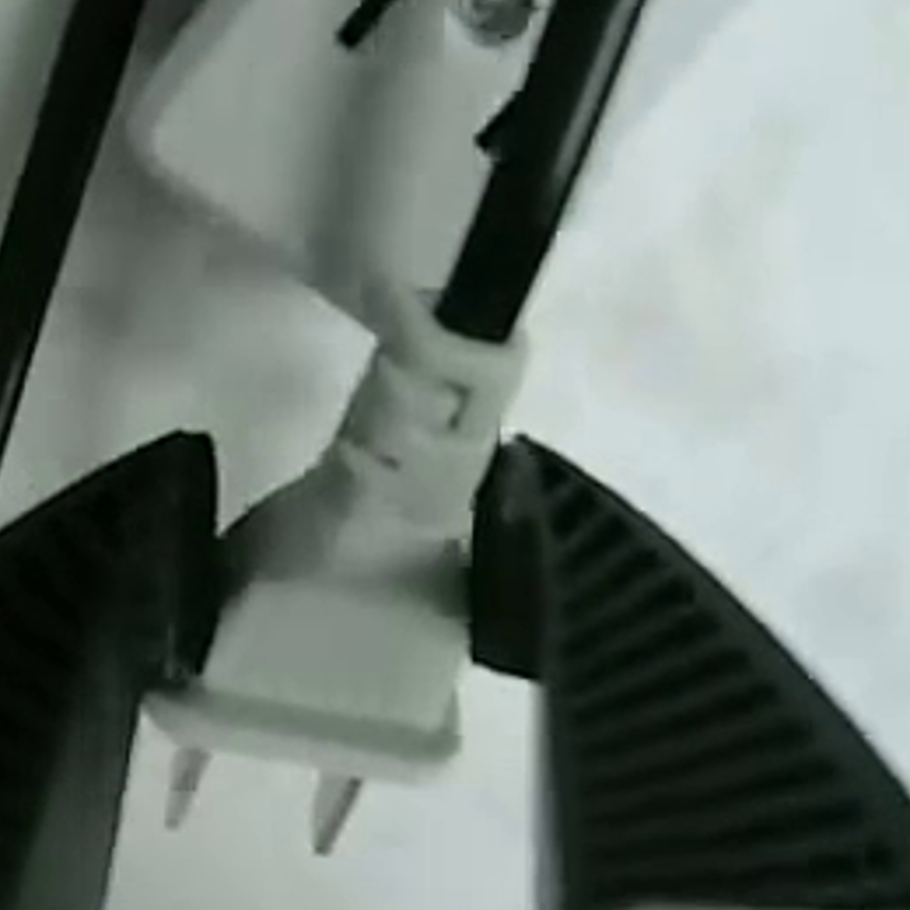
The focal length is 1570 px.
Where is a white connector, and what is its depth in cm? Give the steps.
Pixel: (341, 652)
Opposite edges: (233, 531), (466, 637)
Span in the image = √((466 − 233)² + (637 − 531)²) = 256 px
True span ≈ 2.0 cm
Depth = focal length × true span / span in the image = 1570 × 2.0 / 256 = 12.3 cm
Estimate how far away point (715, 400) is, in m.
0.138
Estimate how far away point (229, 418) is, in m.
0.140
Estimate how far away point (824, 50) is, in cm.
12.5
